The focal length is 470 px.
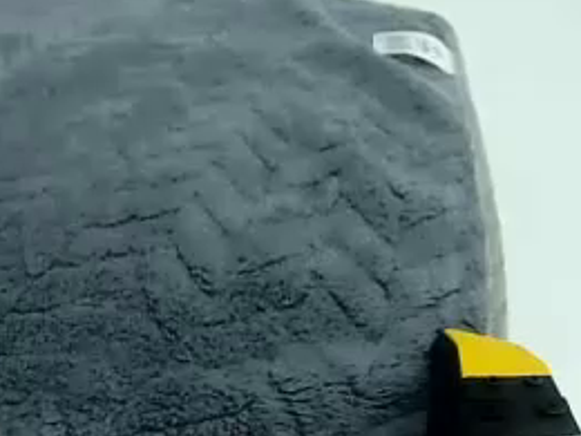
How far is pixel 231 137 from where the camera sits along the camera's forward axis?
0.614ft

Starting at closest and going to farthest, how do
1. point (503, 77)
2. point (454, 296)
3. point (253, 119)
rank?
1. point (454, 296)
2. point (253, 119)
3. point (503, 77)

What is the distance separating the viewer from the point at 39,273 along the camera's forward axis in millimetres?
128

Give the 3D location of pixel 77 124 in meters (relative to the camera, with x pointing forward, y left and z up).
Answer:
(0.179, 0.088, 0.038)

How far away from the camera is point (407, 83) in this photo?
233mm

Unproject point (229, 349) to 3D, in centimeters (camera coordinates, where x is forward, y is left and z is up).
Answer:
(12.4, 1.5, -3.6)

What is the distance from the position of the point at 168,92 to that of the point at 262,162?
2.43 inches

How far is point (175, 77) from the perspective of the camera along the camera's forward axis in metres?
0.21

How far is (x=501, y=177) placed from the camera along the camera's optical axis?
0.19m

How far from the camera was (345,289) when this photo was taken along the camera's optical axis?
143 millimetres

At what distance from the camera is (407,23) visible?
29.6 cm

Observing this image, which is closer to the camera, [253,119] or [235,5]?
[253,119]

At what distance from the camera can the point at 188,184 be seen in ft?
0.54

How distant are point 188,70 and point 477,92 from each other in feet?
0.52

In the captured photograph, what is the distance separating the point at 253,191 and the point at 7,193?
8.9 cm

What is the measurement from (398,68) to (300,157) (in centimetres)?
9.7

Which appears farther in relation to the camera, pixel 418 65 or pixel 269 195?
pixel 418 65
